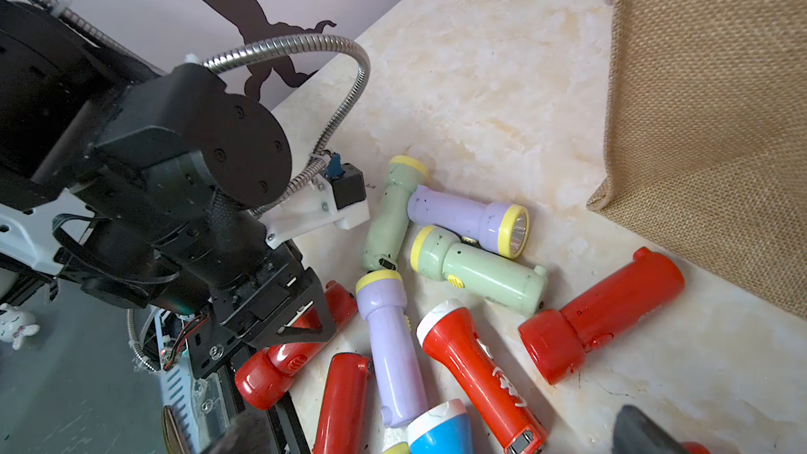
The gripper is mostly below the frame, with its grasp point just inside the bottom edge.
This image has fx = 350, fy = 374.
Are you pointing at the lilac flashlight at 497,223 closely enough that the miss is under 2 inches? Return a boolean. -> False
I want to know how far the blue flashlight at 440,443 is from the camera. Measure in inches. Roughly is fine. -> ~10 inches
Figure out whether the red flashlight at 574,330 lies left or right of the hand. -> Right
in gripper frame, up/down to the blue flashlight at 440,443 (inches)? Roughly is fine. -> 6 inches down
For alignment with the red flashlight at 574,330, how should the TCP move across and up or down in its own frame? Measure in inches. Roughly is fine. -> 4 inches right, then 3 inches down
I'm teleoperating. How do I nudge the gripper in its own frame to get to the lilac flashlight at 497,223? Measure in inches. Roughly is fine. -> 2 inches right, then 2 inches down, then 9 inches forward
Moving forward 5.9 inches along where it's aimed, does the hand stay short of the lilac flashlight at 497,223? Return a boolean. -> True
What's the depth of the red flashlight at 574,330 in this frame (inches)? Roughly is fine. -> ~10 inches
